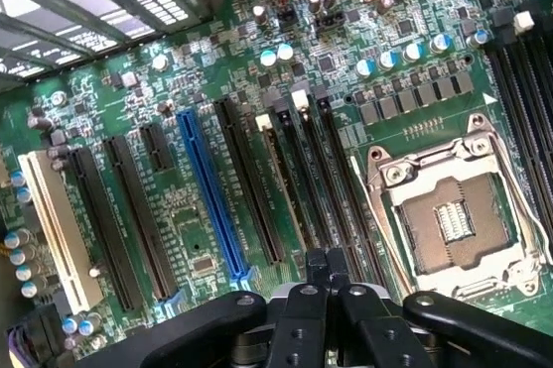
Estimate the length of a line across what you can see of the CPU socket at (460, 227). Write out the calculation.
Real size ≈ 8.3 cm
Edge pixels: (434, 147), (482, 295)
Apparent size = √((482 − 434)² + (295 − 147)²) = 156 px
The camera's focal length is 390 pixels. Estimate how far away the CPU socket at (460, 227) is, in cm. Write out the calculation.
Depth = focal length × real size ÷ apparent size = 390 × 8.3 ÷ 156 = 20.8 cm
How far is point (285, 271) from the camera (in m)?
0.210
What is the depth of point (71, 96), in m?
0.209
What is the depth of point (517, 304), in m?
0.207
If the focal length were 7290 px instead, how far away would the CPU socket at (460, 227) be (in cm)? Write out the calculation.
Depth = focal length × real size ÷ apparent size = 7290 × 8.3 ÷ 156 = 387.9 cm
